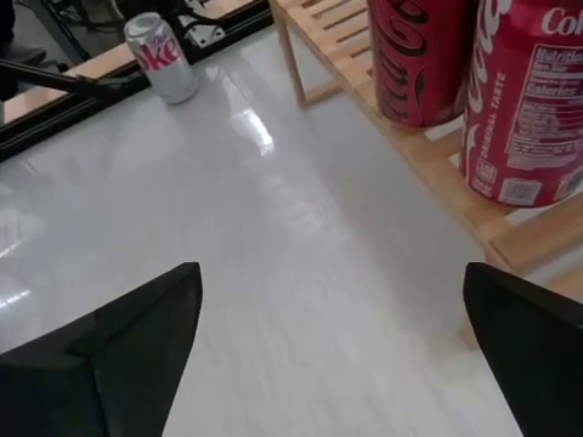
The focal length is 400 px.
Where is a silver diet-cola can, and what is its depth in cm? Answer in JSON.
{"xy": [160, 55], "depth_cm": 56.6}
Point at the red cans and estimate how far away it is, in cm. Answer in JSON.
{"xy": [543, 90], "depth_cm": 15.1}
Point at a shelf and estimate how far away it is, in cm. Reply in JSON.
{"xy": [569, 213], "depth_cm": 21.5}
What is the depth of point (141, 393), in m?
0.073
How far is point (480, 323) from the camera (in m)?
0.101
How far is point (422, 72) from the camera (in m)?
0.223
